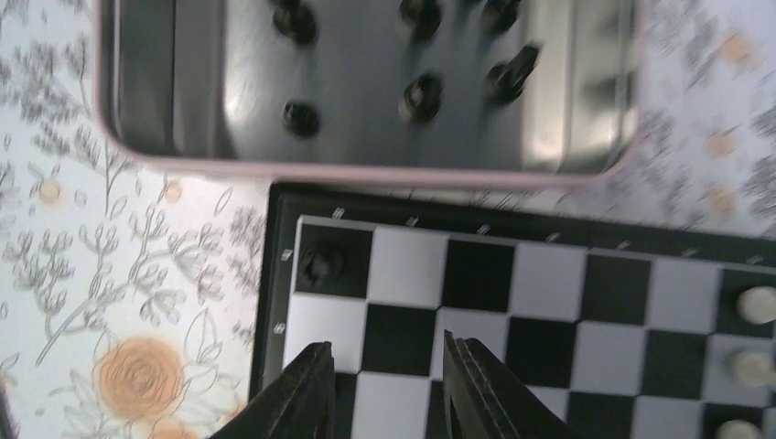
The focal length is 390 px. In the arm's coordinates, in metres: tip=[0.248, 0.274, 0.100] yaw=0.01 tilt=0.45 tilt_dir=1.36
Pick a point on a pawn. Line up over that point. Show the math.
Pawn: pixel (755, 304)
Where the gripper would land: (381, 301)
Gap right in the picture ≈ 0.168 m
Gap up in the picture ≈ -0.006 m
Picture right, in the arm's axes = (cos(yaw), sin(yaw)) = (cos(0.01), sin(0.01)) = (1.000, 0.010)
Picture up, in the arm's axes = (-sin(yaw), cos(yaw)) = (-0.010, 1.000)
Move = gap right * picture right + gap up * picture up = 0.168 * (1.000, 0.010) + (-0.006) * (-0.010, 1.000) = (0.168, -0.004) m
Target = tip + move = (0.248, 0.274) + (0.168, -0.004) = (0.416, 0.270) m
Length of the move = sqrt(0.168^2 + (-0.004)^2) = 0.168 m
Lined up already (within 0.02 m)? 0.168 >= 0.02, so no
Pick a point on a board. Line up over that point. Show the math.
Board: pixel (594, 301)
Where the gripper would land: (381, 301)
Gap right in the picture ≈ 0.095 m
Gap up in the picture ≈ -0.003 m
Picture right, in the arm's axes = (cos(yaw), sin(yaw)) = (cos(0.01), sin(0.01)) = (1.000, 0.010)
Picture up, in the arm's axes = (-sin(yaw), cos(yaw)) = (-0.010, 1.000)
Move = gap right * picture right + gap up * picture up = 0.095 * (1.000, 0.010) + (-0.003) * (-0.010, 1.000) = (0.095, -0.002) m
Target = tip + move = (0.248, 0.274) + (0.095, -0.002) = (0.343, 0.272) m
Length of the move = sqrt(0.095^2 + (-0.002)^2) = 0.095 m
Lined up already (within 0.02 m)? 0.095 >= 0.02, so no
